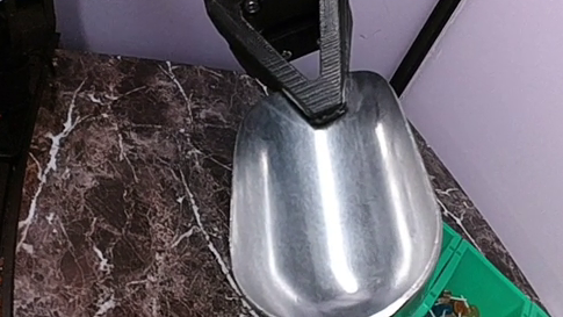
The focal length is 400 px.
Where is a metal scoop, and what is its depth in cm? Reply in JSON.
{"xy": [337, 222], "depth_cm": 12.7}
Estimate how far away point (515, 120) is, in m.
0.684
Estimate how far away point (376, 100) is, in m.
0.153
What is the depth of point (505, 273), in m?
0.602
